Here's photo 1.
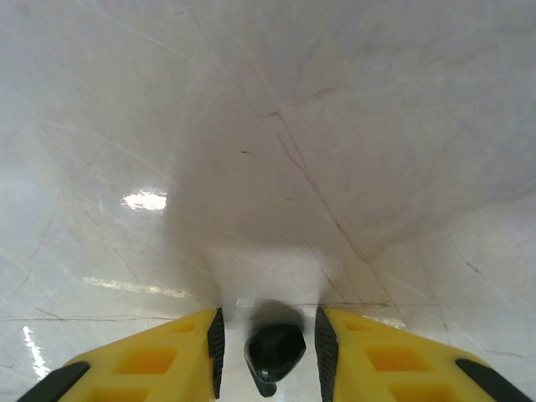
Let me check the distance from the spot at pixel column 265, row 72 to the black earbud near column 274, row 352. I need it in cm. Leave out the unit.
6.9

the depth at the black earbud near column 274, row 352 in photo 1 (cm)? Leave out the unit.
8.7

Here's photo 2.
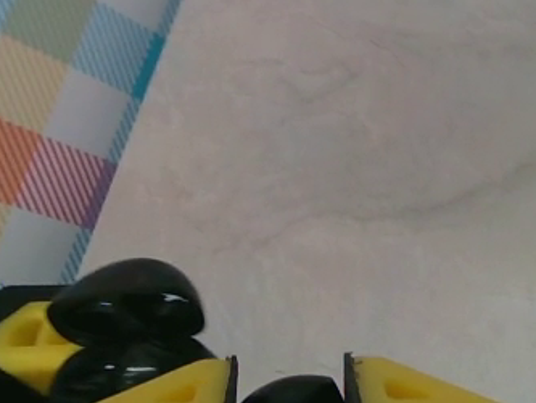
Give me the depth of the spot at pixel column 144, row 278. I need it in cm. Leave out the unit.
16.7

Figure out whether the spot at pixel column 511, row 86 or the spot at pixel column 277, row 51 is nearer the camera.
spot at pixel column 511, row 86

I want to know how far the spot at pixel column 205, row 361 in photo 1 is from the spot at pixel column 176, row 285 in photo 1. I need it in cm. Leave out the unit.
2.4

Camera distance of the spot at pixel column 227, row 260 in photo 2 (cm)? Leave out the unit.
54.6

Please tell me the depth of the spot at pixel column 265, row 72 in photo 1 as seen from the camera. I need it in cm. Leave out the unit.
6.0

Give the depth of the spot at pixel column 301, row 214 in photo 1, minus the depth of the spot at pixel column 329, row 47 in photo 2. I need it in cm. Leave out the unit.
-46.1

